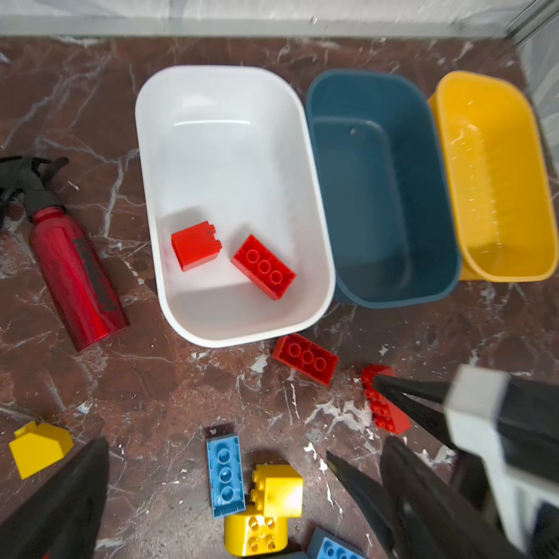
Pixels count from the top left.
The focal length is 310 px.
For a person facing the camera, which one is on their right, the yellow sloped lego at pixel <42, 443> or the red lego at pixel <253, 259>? The yellow sloped lego.
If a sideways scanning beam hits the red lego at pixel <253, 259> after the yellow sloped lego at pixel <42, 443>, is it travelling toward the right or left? Right.
